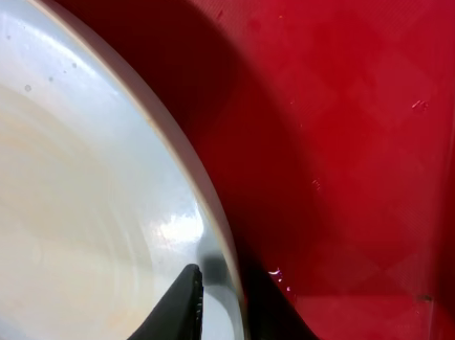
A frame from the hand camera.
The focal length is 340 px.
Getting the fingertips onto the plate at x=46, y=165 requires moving 0.054 m to the left, 0.026 m up and 0.020 m forward.
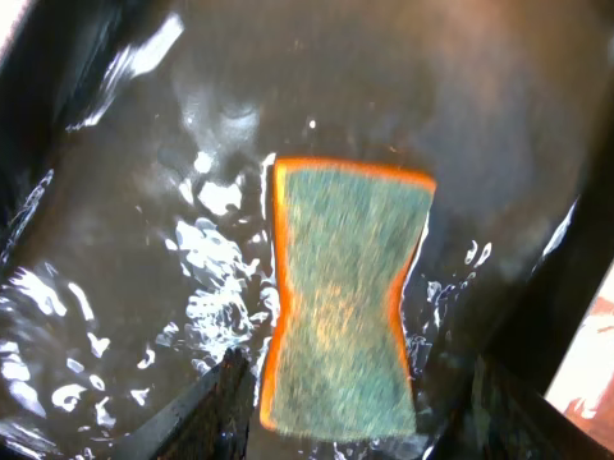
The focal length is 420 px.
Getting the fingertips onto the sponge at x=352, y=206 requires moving 0.003 m to the left, 0.017 m up and 0.061 m forward.
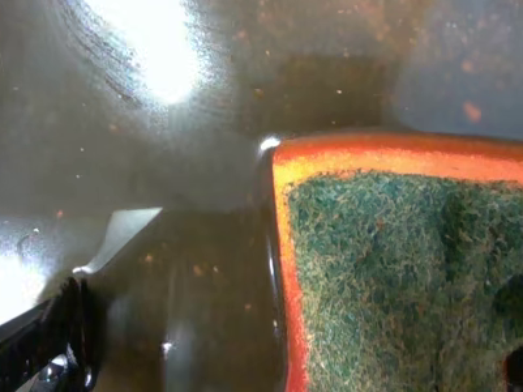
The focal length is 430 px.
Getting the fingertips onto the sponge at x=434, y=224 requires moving 0.021 m to the right, 0.030 m up and 0.011 m back.
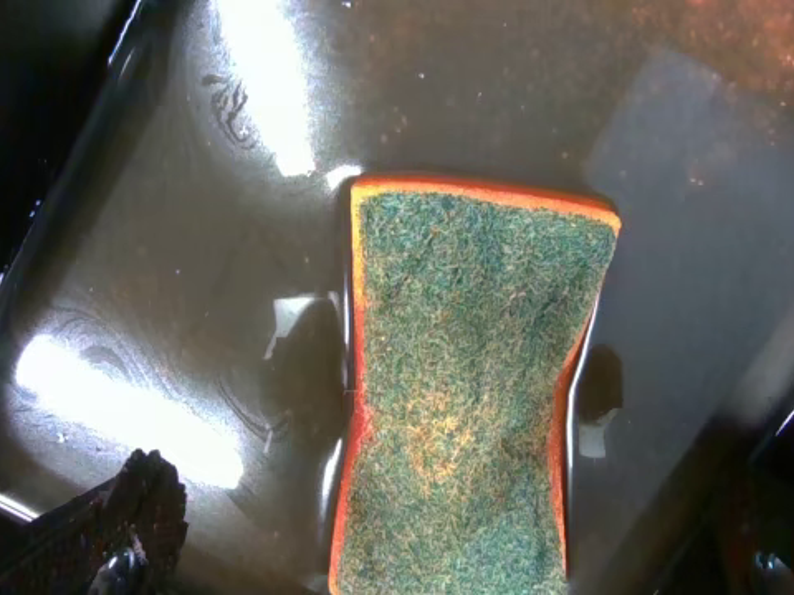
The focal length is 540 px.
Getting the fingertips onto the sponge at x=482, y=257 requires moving 0.008 m to the right, 0.030 m up and 0.035 m forward.
